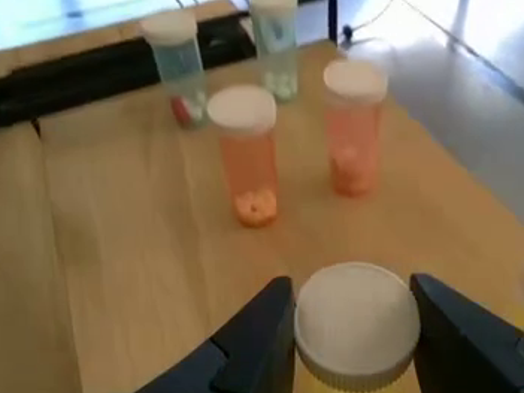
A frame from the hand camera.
Q1. If the goal is to get the pink bottle at 354,79 farther from the photo's vertical midline, should I tap its left or right side?
1: right
2: left
A1. 2: left

Q2. Is a left pan the correct fix for the pink bottle at 354,79 being off-centre?
1: yes
2: no
A2. 2: no

Q3. Say someone nudges the white cap at 357,314 straight away from the middle of the picture. Would it slide left or right?
1: right
2: left
A3. 1: right

Q4. Would tapping the white cap at 357,314 from the right move it closer to the middle of the image?
1: no
2: yes
A4. 2: yes

